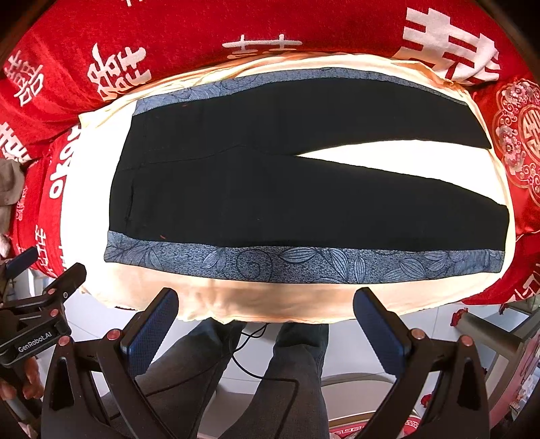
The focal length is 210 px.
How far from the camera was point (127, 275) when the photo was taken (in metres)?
0.33

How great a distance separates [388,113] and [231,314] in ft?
1.47

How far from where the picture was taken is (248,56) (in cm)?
32.0

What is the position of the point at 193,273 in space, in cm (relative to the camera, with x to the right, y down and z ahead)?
(-11.6, 7.0, 31.2)

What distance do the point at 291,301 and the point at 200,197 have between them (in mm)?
214

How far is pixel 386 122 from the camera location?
276 millimetres

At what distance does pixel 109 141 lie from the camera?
358 mm

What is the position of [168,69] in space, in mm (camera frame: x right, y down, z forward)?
(-212, -347, 313)

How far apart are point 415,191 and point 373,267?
143mm

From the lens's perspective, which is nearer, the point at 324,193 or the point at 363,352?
the point at 324,193

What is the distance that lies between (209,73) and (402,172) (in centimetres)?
42.7

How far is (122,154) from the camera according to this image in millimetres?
348

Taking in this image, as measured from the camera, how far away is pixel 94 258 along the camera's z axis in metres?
0.34

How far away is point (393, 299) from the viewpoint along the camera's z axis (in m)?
0.26

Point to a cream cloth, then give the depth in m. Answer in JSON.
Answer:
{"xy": [303, 300], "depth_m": 0.296}

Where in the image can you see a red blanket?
(202, 30)

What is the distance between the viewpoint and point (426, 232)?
249 mm

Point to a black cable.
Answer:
[246,337]
